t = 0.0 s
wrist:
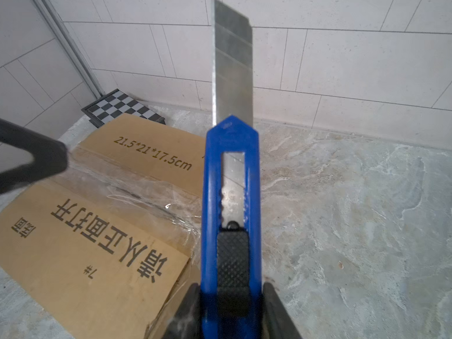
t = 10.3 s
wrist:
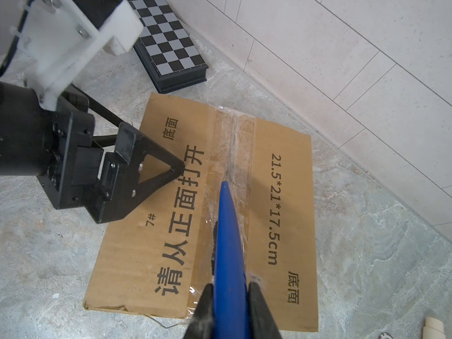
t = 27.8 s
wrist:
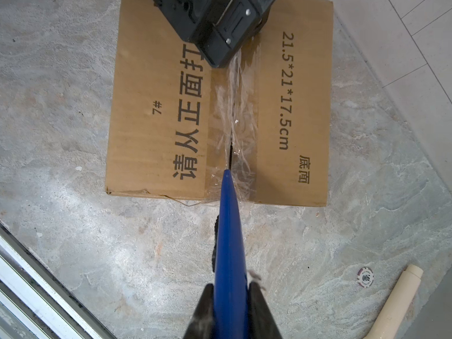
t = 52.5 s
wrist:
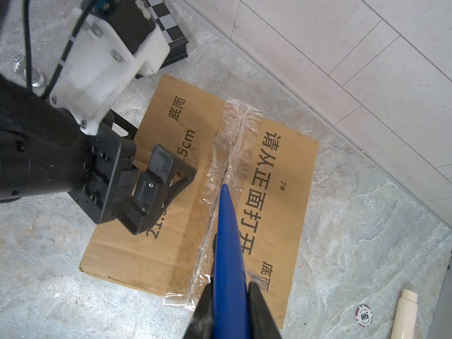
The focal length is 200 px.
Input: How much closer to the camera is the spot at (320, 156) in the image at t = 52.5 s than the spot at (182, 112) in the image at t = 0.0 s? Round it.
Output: 5 inches.
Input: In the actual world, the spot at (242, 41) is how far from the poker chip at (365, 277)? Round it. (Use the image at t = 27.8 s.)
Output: 19 inches.
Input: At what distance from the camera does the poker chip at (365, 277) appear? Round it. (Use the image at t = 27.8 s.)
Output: 16 inches.
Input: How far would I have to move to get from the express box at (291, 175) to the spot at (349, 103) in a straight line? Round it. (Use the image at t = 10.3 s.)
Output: 13 inches.
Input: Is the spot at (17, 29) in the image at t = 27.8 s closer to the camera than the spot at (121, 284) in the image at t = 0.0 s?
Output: Nope.
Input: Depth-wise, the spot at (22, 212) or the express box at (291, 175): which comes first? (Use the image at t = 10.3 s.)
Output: The express box at (291, 175).
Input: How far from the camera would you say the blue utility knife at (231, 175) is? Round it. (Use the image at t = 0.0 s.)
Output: 3 inches.
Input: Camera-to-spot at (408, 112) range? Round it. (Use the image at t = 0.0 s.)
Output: 17 inches.
